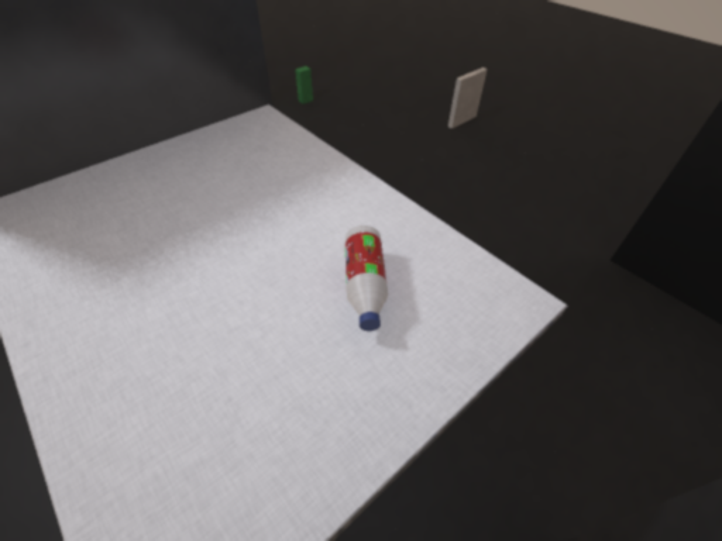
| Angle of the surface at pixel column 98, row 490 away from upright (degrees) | 90° |
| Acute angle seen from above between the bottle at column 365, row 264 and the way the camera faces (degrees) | 4° |
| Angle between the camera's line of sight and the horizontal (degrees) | 48° |
